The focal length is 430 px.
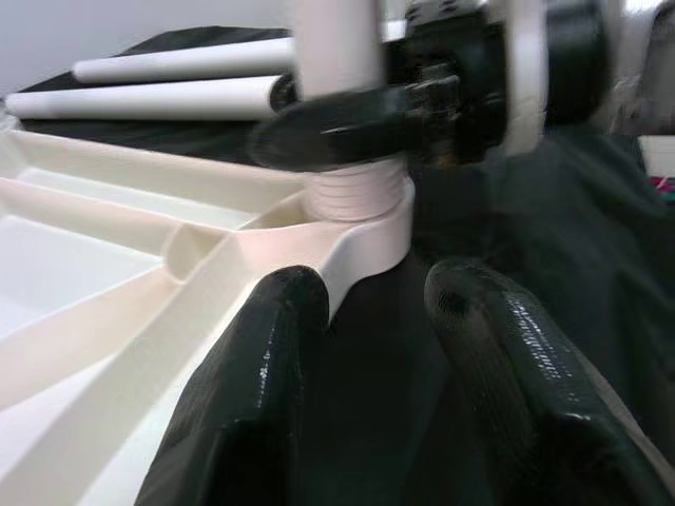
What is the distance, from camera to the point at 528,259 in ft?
0.659

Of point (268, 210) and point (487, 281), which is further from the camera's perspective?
point (268, 210)

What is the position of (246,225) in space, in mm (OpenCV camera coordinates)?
(-42, -12, 189)

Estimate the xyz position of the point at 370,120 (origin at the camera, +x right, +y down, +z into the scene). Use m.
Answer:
(0.009, -0.040, 0.132)

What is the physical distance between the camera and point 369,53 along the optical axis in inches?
6.05

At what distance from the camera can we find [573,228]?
21.3cm

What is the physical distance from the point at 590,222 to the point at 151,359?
0.208 m

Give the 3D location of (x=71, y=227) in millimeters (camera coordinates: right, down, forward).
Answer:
(-155, -14, 246)

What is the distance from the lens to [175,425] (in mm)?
61

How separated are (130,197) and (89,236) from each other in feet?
0.132

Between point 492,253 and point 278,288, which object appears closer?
point 278,288

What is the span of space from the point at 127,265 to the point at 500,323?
7.77 inches

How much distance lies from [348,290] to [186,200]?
121 mm

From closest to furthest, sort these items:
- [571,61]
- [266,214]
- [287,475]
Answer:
[287,475], [571,61], [266,214]

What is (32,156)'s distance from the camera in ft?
0.981

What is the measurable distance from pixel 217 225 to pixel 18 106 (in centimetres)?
32.5

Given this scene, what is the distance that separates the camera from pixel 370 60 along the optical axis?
15.5 centimetres

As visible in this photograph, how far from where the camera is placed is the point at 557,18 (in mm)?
133

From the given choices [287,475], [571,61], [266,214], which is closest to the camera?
[287,475]

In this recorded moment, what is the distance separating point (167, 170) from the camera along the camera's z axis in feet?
0.808

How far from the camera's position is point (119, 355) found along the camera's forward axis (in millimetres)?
139

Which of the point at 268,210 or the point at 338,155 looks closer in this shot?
the point at 338,155

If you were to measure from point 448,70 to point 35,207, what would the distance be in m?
0.251
